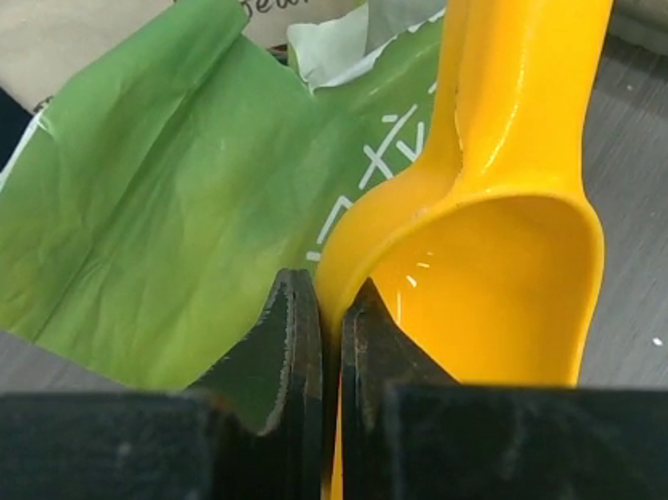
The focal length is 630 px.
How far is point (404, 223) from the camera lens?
4.26 inches

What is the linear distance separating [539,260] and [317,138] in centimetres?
12.1

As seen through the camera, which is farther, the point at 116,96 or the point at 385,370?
the point at 116,96

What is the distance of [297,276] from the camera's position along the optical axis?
138 mm

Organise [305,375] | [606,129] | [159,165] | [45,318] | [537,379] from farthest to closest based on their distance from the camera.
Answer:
[606,129], [159,165], [45,318], [537,379], [305,375]

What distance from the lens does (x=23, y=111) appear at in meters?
0.302

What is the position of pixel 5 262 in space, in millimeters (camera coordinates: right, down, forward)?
(-80, 3, 154)

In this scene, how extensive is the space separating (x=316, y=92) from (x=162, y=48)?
63 millimetres

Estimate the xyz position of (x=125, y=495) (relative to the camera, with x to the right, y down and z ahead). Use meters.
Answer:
(-0.010, 0.012, 0.032)

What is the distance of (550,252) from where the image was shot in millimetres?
130

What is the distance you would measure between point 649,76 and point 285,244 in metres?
0.324

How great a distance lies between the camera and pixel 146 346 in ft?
0.653

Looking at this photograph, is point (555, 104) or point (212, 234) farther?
point (212, 234)

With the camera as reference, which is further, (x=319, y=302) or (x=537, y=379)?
(x=537, y=379)

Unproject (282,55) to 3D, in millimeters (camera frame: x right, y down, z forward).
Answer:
(-27, -101, 322)

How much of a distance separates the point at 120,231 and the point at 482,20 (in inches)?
5.11

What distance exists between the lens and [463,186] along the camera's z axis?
0.105 meters

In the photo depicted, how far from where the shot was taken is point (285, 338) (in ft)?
0.327

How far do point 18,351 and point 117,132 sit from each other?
380 millimetres

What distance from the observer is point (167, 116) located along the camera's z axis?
0.193 metres

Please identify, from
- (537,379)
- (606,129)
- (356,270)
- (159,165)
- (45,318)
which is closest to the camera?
(356,270)

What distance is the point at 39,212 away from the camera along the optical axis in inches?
6.27

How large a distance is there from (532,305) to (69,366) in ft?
1.383
